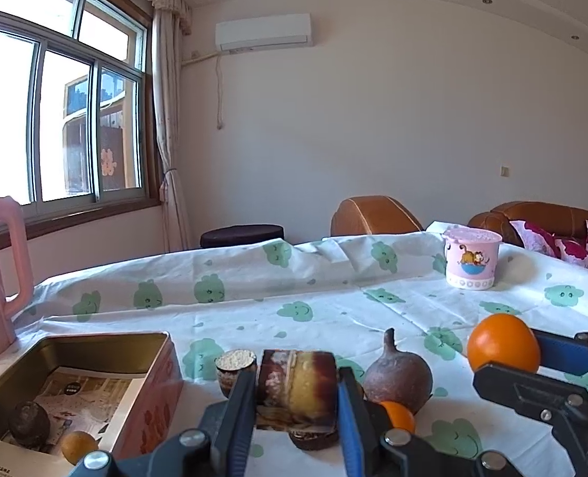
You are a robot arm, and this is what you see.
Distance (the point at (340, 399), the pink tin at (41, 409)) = 0.231 meters
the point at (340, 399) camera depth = 0.096 meters
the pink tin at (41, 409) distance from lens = 0.163 meters
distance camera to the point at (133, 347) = 0.249 meters
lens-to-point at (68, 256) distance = 1.304 meters
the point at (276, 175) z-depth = 2.604 meters
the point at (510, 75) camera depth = 2.307 meters
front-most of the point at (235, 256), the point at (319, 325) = the point at (319, 325)
